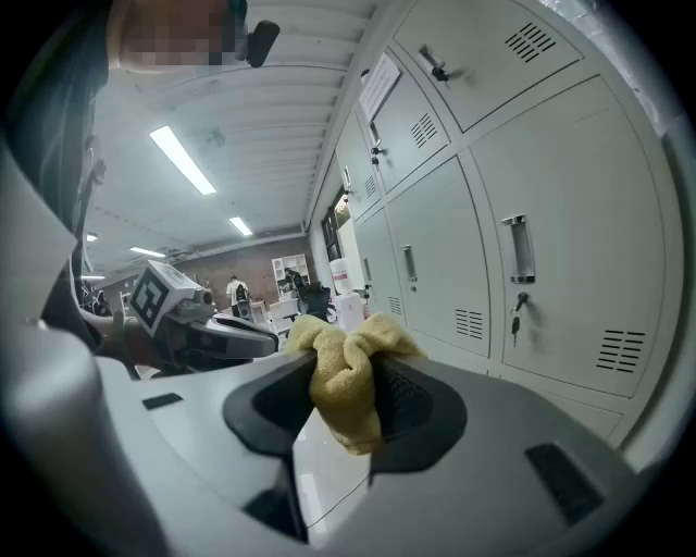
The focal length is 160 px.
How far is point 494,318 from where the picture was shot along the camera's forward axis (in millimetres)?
241

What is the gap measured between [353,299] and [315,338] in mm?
1935

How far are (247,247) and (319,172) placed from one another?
2846mm

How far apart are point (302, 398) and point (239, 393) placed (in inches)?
1.76

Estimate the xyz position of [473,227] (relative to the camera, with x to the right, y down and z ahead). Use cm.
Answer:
(23.1, -8.6, 25.6)

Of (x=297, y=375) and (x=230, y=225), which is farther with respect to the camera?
(x=230, y=225)

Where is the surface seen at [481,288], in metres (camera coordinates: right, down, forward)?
(0.253, 0.028, 0.263)

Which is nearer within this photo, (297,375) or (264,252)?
(297,375)

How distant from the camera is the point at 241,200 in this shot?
300.5 centimetres

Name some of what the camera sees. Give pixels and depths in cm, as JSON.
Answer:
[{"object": "bunched yellow terry cloth", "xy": [346, 419], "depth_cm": 8.1}]

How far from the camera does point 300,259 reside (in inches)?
170.28

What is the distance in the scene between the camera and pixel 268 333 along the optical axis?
0.197m

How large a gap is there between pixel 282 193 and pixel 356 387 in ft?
13.175

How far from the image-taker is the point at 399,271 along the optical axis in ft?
1.679

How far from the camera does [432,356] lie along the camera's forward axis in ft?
1.369

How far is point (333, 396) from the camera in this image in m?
0.075

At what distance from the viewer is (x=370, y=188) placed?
0.565m

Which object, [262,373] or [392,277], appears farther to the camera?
[392,277]
